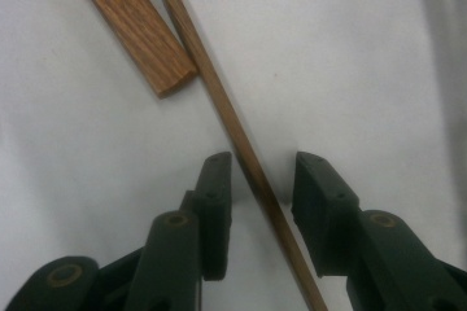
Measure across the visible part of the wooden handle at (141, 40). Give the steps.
Physical size ≈ 1.5 cm
Opposite edges: (128, 50), (165, 24)
Size in the image = √((165 - 128)² + (50 - 24)²) = 45 px
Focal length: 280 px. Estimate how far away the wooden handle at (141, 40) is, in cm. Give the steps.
Depth = focal length · physical size / size in the image = 280 · 1.5 / 45 = 9.3 cm
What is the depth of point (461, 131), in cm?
11.1
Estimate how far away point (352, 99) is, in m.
0.11
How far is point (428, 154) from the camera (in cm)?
11.2
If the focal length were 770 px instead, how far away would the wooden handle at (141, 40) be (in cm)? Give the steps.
Depth = focal length · physical size / size in the image = 770 · 1.5 / 45 = 25.7 cm
